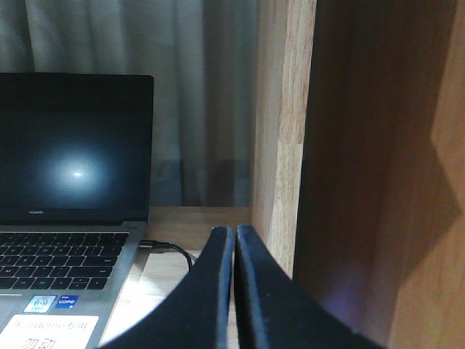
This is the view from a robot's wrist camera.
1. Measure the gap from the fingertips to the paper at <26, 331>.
About 29.8 cm from the paper at <26, 331>.
